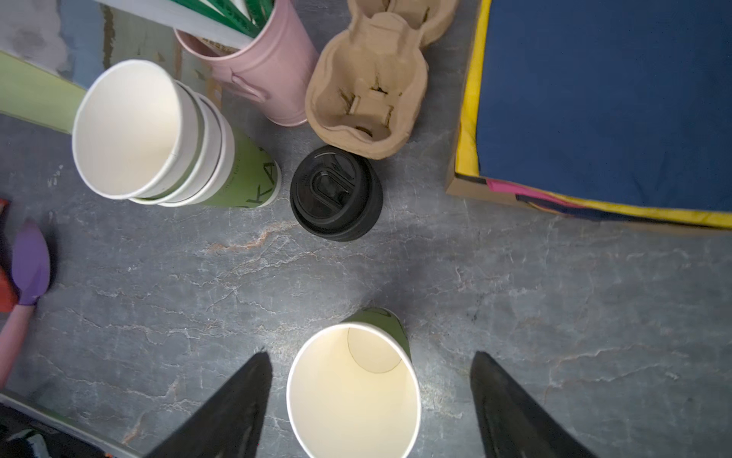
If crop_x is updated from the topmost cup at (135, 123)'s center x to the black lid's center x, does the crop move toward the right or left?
Right
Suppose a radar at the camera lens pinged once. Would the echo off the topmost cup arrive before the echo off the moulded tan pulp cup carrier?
Yes
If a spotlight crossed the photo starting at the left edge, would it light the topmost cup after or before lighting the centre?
Before
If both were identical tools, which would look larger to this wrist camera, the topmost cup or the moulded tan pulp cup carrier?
The topmost cup
